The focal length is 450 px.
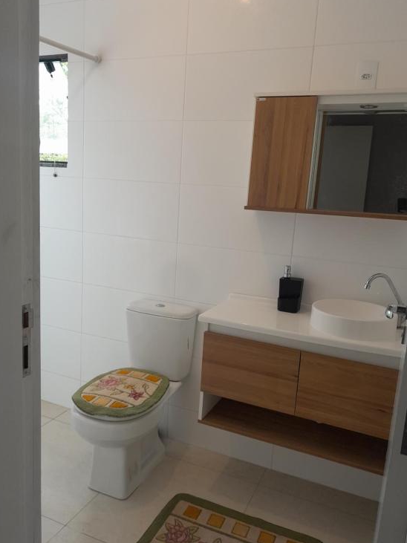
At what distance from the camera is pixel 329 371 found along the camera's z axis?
1781 millimetres

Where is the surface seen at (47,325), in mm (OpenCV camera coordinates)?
(-989, 343, 2865)

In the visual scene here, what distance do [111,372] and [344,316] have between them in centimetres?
116

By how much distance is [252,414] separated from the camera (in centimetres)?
215

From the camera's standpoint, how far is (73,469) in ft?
7.37

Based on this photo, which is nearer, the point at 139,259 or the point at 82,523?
the point at 82,523

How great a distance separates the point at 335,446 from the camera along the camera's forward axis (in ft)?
6.29

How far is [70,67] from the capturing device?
253 centimetres

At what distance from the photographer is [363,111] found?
190 centimetres

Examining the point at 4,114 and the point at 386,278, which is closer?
the point at 4,114

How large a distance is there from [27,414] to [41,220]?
7.46 feet

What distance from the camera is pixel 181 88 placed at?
7.46 feet

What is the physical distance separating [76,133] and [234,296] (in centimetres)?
130

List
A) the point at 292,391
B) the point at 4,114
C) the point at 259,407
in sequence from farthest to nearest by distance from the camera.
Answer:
1. the point at 259,407
2. the point at 292,391
3. the point at 4,114

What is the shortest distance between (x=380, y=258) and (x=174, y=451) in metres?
1.46

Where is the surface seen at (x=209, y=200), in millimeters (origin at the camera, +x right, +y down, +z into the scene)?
(32, -355, 2287)

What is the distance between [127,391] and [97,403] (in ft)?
0.54

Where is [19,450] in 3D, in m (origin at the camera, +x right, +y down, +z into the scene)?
(-0.26, 0.25, 0.63)

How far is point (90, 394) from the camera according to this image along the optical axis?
2.02m

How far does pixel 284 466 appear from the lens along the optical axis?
2.30 metres

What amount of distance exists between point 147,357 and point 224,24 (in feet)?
5.46

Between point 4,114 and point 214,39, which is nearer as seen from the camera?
point 4,114

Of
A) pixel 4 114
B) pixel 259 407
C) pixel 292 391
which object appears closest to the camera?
pixel 4 114
